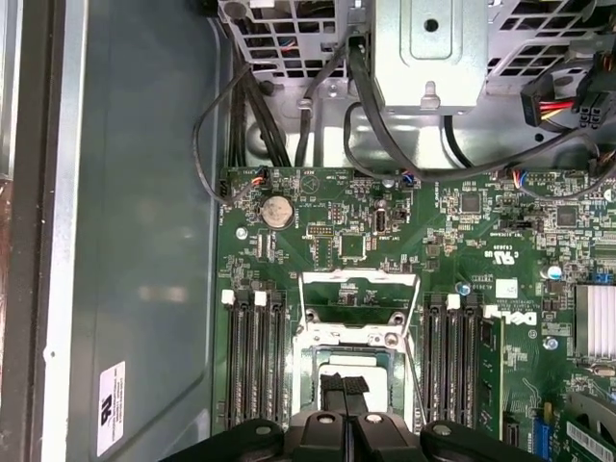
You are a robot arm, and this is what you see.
Check which of the surface at (345, 17) and the surface at (506, 162) is farther from the camera.
(A) the surface at (506, 162)
(B) the surface at (345, 17)
(A) the surface at (506, 162)
Calculate the distance from the surface at (320, 330) to the surface at (506, 162).
(A) 0.153 m
(B) 0.074 m
(A) 0.153 m
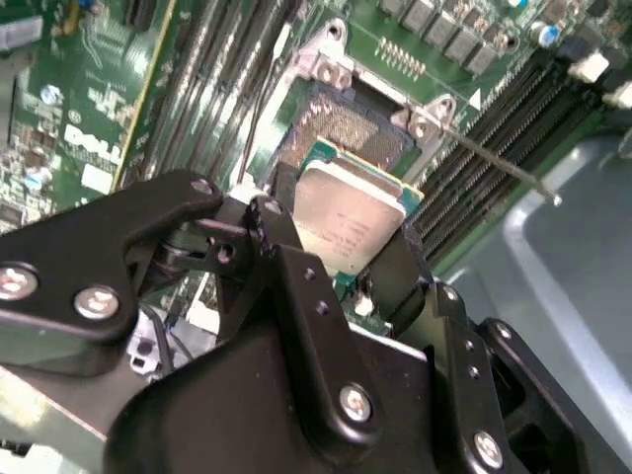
Check which of the cpu at (346, 222) and the surface at (507, 361) is farther from the camera.
(A) the surface at (507, 361)
(B) the cpu at (346, 222)
(B) the cpu at (346, 222)
Calculate the distance from the surface at (396, 296) to the surface at (361, 16).
(A) 0.105 m
(B) 0.054 m
(A) 0.105 m
